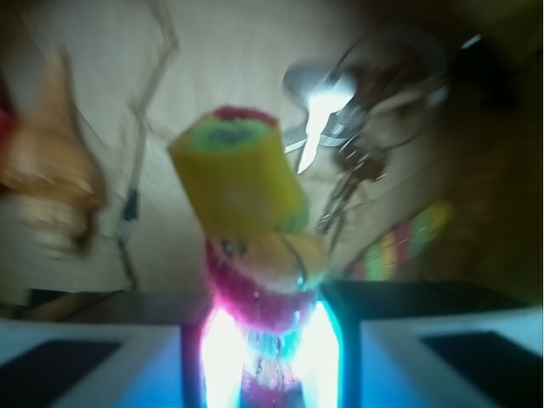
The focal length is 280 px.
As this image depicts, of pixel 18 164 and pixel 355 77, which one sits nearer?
pixel 18 164

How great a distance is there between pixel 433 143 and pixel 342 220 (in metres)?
0.06

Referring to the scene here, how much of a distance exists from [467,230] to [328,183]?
0.08 meters

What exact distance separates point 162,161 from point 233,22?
7.2cm

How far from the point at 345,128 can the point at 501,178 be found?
79mm

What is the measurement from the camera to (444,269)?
14.5 cm

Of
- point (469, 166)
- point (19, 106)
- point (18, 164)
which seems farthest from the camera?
point (469, 166)

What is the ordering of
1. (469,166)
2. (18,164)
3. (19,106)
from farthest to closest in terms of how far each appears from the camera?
(469,166), (19,106), (18,164)

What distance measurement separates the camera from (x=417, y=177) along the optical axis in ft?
0.48

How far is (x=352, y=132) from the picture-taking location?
135 mm

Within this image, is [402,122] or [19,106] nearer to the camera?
[19,106]

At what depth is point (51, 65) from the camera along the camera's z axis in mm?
112

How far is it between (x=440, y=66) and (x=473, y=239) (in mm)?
89

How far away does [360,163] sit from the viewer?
14.0cm

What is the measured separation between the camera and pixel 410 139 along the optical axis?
0.14 meters

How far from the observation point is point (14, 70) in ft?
0.36

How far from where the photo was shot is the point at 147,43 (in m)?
0.12

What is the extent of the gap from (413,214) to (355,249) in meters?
0.04

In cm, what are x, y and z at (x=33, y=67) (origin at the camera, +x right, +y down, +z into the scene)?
(-9.8, -6.1, 11.2)

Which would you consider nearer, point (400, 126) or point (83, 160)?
point (83, 160)

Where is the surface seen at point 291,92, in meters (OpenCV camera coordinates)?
(0.016, -0.055, 0.133)

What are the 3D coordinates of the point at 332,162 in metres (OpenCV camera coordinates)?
(0.037, -0.022, 0.139)

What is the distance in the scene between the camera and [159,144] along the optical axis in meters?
0.13
